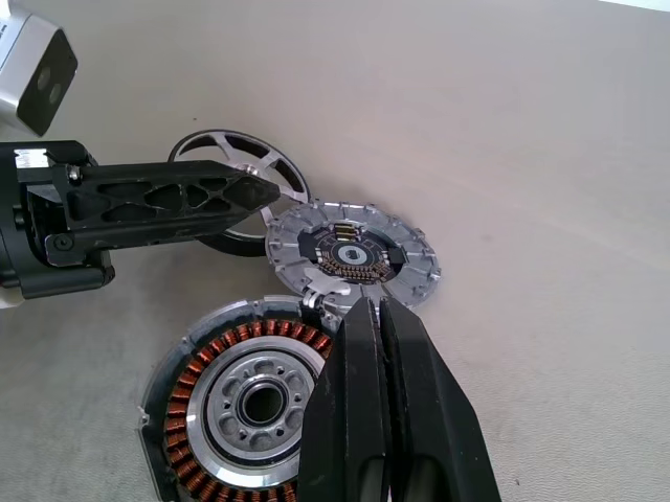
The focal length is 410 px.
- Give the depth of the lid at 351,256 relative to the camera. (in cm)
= 21.3
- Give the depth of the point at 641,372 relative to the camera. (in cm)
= 18.0
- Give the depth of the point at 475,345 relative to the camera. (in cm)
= 19.4
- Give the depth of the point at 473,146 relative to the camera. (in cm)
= 30.3
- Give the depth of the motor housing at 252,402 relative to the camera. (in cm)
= 15.9
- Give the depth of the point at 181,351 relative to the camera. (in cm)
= 16.9
